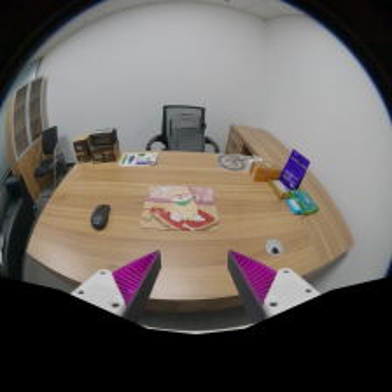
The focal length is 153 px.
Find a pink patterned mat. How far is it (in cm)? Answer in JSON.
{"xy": [181, 212], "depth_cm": 51.6}
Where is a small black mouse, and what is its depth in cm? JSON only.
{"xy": [100, 215], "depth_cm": 42.3}
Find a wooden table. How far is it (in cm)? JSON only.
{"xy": [123, 245], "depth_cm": 39.5}
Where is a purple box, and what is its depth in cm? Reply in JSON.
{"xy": [294, 167], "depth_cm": 64.7}
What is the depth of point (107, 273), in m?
0.09
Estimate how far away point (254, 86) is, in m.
1.42
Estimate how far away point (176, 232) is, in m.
0.46
